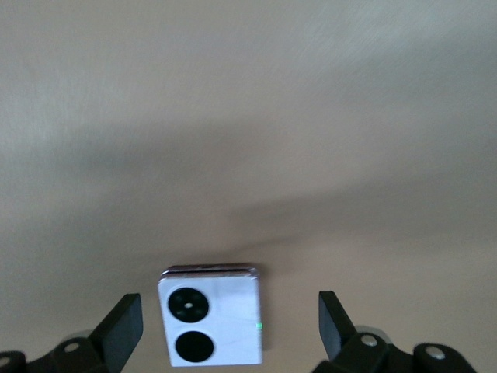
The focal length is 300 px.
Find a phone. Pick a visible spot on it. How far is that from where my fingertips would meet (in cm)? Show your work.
Where the fingertips would meet: pixel (230, 297), depth ≈ 16.4 cm
Phone: pixel (210, 302), depth ≈ 22.2 cm
Forward = object depth - fingertip depth = 22.2 - 16.4 = 5.8 cm
Right of the fingertips ≈ -1.9 cm
Down from the fingertips ≈ 2.5 cm
Distance = sqrt(forward^2 + right^2 + down^2) = sqrt(5.8^2 + (-1.9)^2 + 2.5^2) = 6.6 cm
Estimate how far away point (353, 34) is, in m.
0.184
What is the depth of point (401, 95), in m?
0.194
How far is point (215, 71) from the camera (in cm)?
19.2
